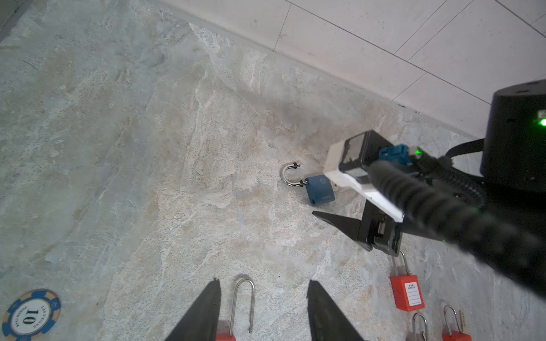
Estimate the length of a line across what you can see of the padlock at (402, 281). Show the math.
Physical size ≈ 4.4 cm
Edges: (391, 284), (417, 277)
Apparent size = √((417 - 391)² + (284 - 277)²) = 27 px
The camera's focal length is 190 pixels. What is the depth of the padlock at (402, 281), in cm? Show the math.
Depth = focal length · physical size / apparent size = 190 · 4.4 / 27 = 31.0 cm
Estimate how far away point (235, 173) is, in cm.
29.1
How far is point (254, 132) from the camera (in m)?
0.323
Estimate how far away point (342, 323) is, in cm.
6.5
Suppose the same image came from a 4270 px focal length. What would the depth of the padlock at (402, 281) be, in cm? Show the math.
Depth = focal length · physical size / apparent size = 4270 · 4.4 / 27 = 695.9 cm
